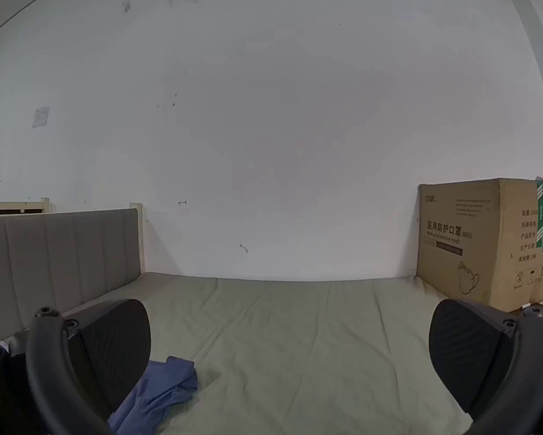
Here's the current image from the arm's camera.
How far would I have to move to get from the point at (366, 362) to the point at (411, 141) in a straight line?
(A) 1113 millimetres
(B) 782 millimetres
A

How far would I have to move to get from the point at (465, 28) to the point at (349, 317) in a straight line?
(A) 1955 millimetres
(B) 946 millimetres
A

How far would I have to move to get from the point at (419, 53) to the point at (247, 114) in a straight line?
(A) 1704 millimetres
(B) 1110 millimetres
(C) 724 millimetres
(D) 2616 millimetres
B

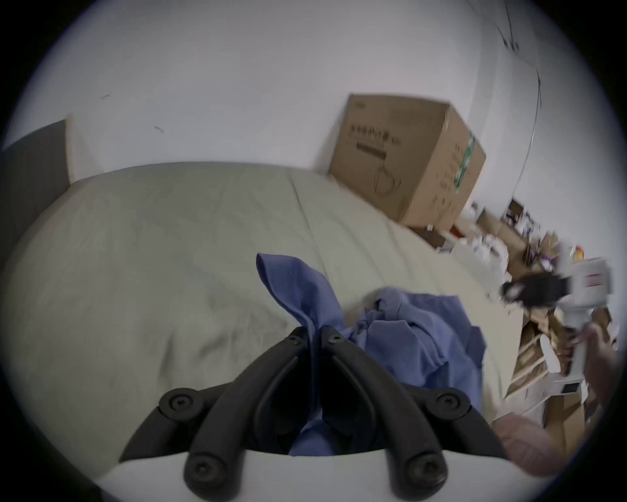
How far would I have to move to get from the point at (210, 141) to the point at (361, 279) in a straight line?
(A) 864 millimetres
(B) 1763 millimetres
(C) 207 millimetres
(D) 423 millimetres
A

How far would I have to move to get from the point at (210, 187) to the point at (374, 167) in a straight line?
(A) 998 millimetres
(B) 646 millimetres
(C) 418 millimetres
(D) 271 millimetres
B

How far would I have to move to get from the point at (387, 251) to the point at (394, 289) in a straight line?
(A) 251 millimetres
(B) 639 millimetres
(C) 157 millimetres
(D) 400 millimetres
C

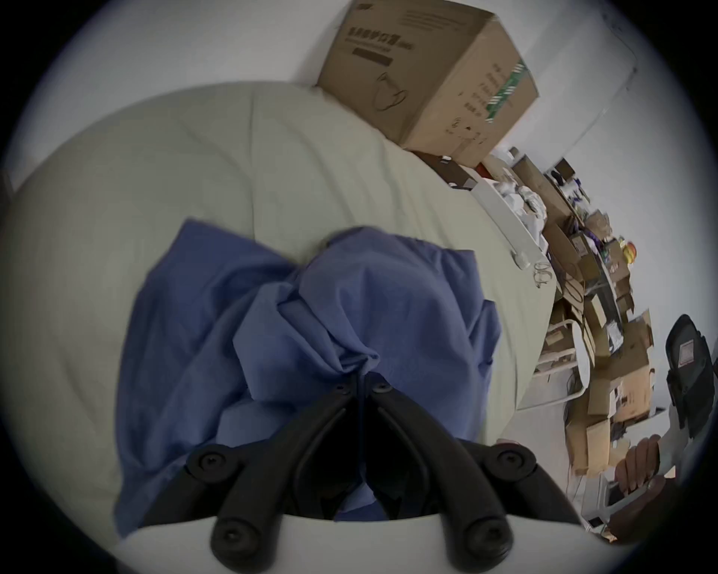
How far would I have to move to get from the point at (361, 195) to the point at (270, 123) in a straight line?
(A) 258 millimetres
(B) 974 millimetres
(C) 626 millimetres
(D) 402 millimetres
A

How far would I have to move to get from the point at (511, 281) to the point at (239, 269) in a straight line?
(A) 480 millimetres
(B) 162 millimetres
(C) 279 millimetres
(D) 94 millimetres
A

How far would I have to move to get from the point at (354, 108) to the point at (226, 348) in a straight line?
(A) 749 millimetres
(B) 424 millimetres
(C) 240 millimetres
A

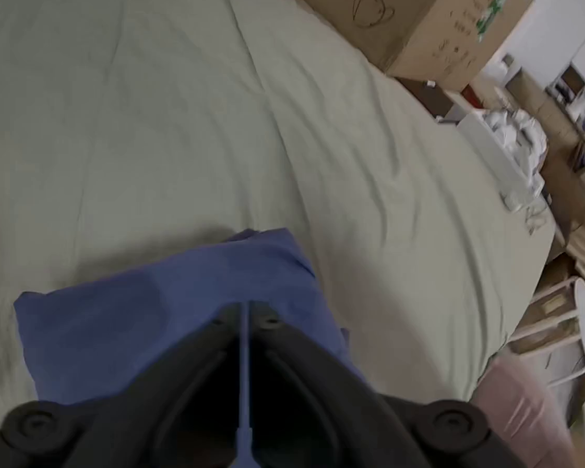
How far would I have to move to get from the point at (188, 363) to the point at (454, 109) in a straight line?
(A) 163 millimetres
(B) 292 millimetres
(C) 931 millimetres
(D) 521 millimetres
C

How far would I have to move to get from the point at (46, 273) to the point at (45, 7) in a straight line?
(A) 234 millimetres
(B) 507 millimetres
(C) 1099 millimetres
(D) 108 millimetres
B

How far would I have to move to get from the point at (72, 327) to the point at (71, 90) in a straight line?
(A) 283 millimetres
(B) 163 millimetres
(C) 94 millimetres
(D) 491 millimetres
A

